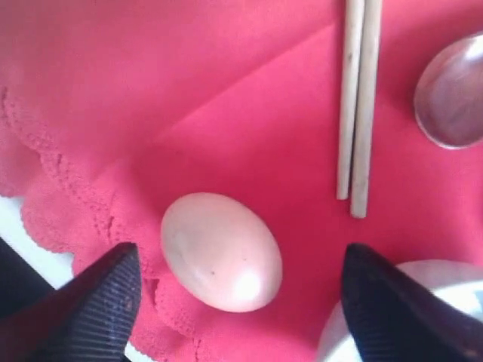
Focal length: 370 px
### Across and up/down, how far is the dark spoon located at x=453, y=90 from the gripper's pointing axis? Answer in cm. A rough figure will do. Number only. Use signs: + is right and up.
8, 5

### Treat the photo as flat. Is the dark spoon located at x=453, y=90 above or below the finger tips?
above

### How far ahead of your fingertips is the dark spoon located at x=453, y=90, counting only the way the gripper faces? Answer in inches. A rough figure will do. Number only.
2

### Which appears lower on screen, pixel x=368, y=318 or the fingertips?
pixel x=368, y=318

